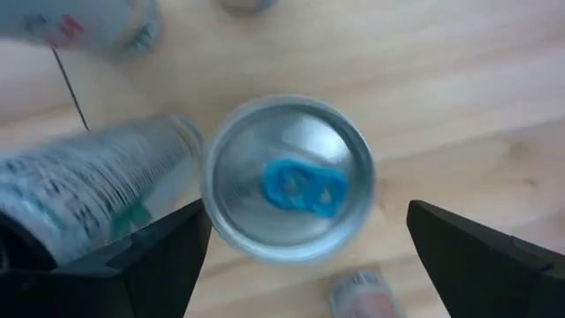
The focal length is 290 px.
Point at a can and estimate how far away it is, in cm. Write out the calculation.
Pixel: (285, 132)
Edges: (203, 179), (374, 179)
Apparent size = 374 - 203 = 171 px
Real size ~ 6.1 cm
Distance from the camera = focal length * real size / apparent size = 290 * 6.1 / 171 = 10.3 cm
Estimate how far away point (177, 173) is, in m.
0.15
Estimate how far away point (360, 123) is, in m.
0.22
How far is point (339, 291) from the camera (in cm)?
28.7
